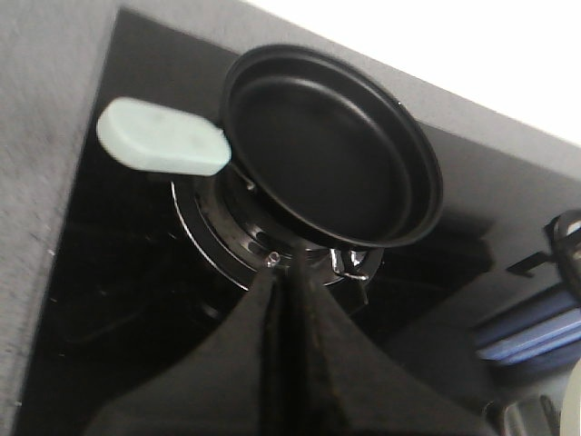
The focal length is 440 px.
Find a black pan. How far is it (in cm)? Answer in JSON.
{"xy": [341, 163], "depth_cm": 32.9}
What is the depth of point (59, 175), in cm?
28.7
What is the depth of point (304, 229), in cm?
24.7
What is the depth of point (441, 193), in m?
0.31
